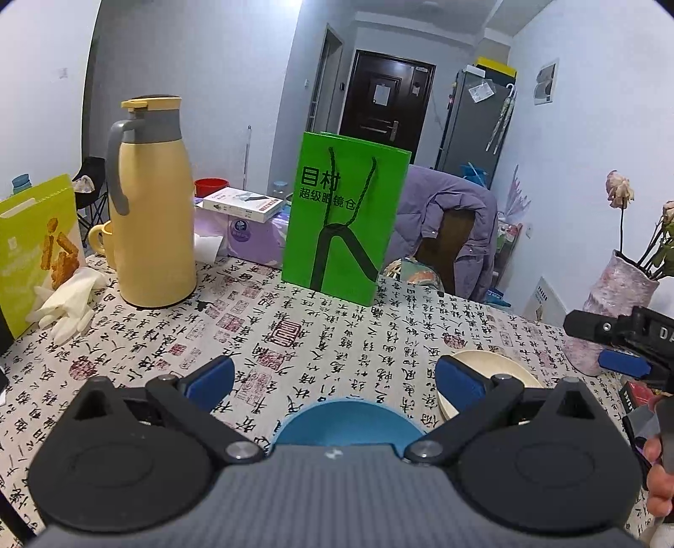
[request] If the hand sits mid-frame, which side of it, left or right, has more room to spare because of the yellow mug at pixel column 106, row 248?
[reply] Right.
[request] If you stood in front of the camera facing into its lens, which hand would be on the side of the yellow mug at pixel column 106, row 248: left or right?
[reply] Right.
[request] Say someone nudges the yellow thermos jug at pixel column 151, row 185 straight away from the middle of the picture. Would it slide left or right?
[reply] Left.
